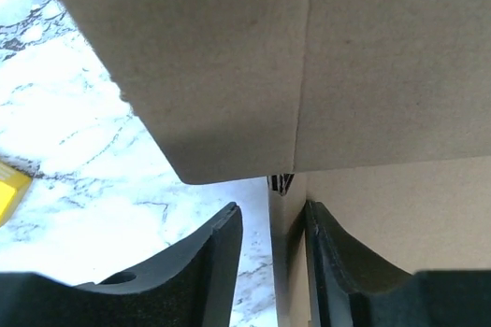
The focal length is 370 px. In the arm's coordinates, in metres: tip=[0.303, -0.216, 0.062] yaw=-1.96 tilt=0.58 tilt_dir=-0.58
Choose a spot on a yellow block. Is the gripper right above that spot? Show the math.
Yellow block: at (7, 183)
Spot straight below the gripper: (272, 210)
Gap right in the image ≈ -0.119 m
Gap up in the image ≈ 0.004 m
Image right, in the arm's axes = (cos(yaw), sin(yaw)) = (cos(-1.96), sin(-1.96)) = (-0.379, -0.925)
Image up, in the arm's axes = (-sin(yaw), cos(yaw)) = (0.925, -0.379)
Move = gap right × image right + gap up × image up = -0.119 × (-0.379, -0.925) + 0.004 × (0.925, -0.379) = (0.049, 0.109) m
Target = tip + move = (0.303, -0.216) + (0.049, 0.109) = (0.352, -0.107) m
Length of the move = √(0.049² + 0.109²) = 0.120 m
Lined up (within 0.02 m)? 0.120 ≥ 0.02, so no
